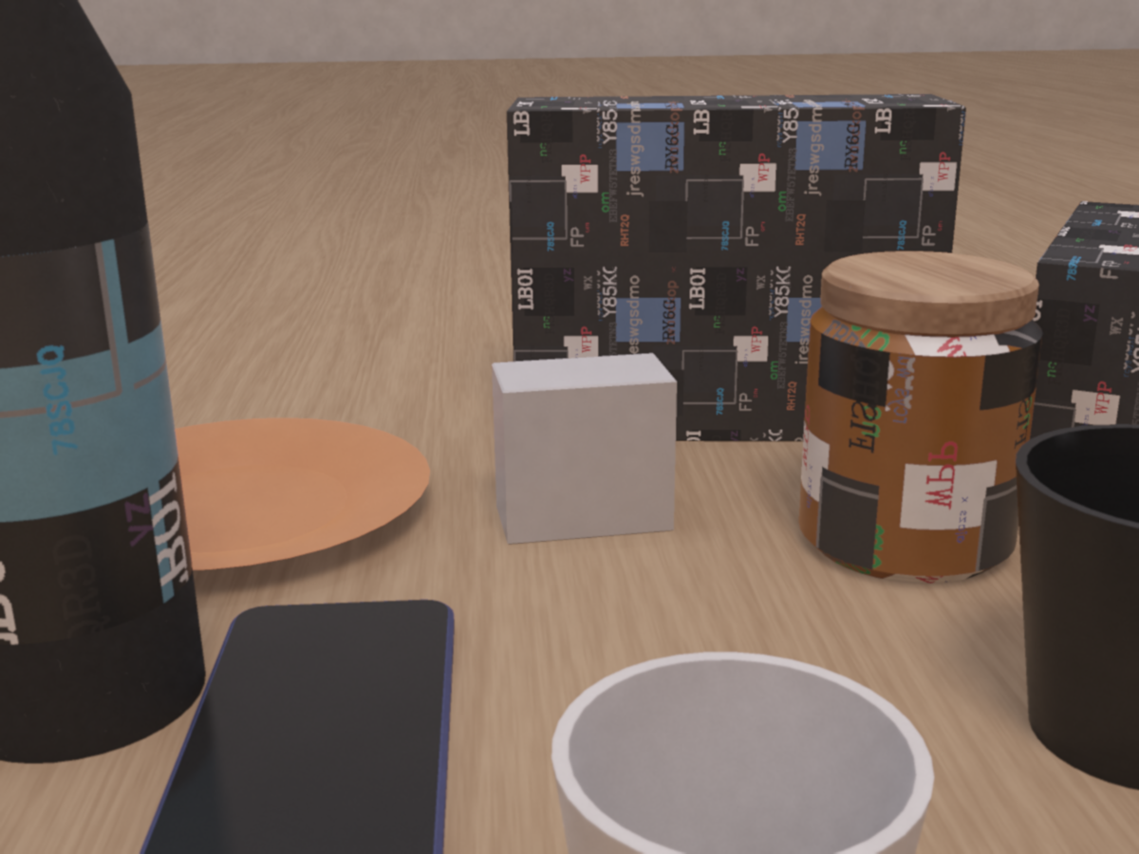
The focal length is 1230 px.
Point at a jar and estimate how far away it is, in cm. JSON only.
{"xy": [918, 413], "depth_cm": 43.4}
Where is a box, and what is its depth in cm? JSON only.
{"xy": [715, 232], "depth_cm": 57.0}
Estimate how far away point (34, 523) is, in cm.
33.6
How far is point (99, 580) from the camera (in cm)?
35.0
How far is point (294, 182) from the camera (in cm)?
140.2
